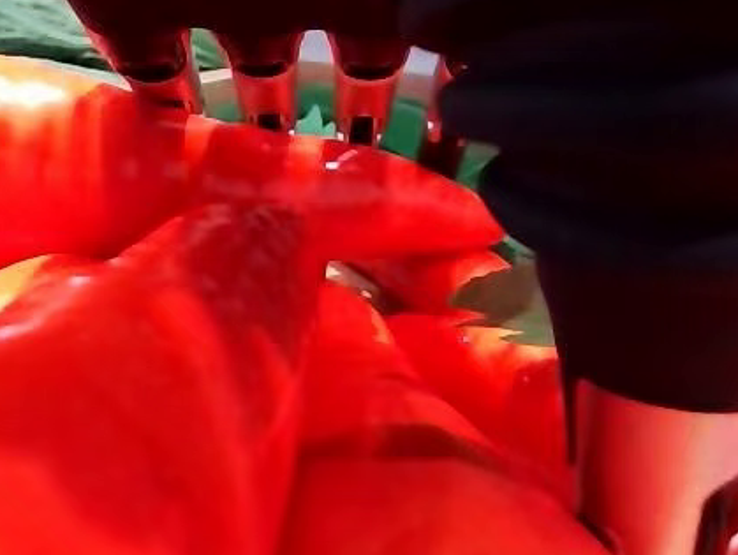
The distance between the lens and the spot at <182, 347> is 71mm.
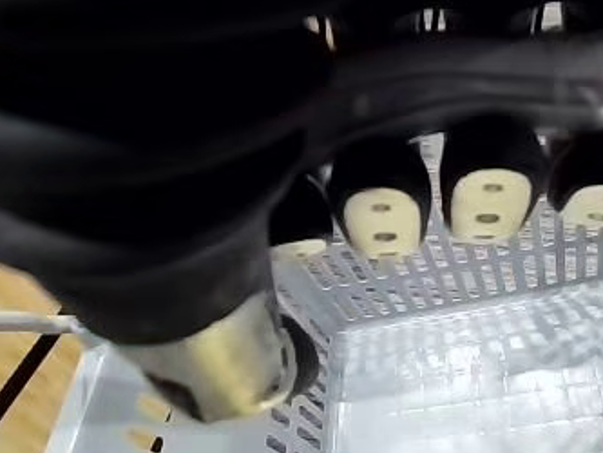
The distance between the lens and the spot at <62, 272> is 66mm.
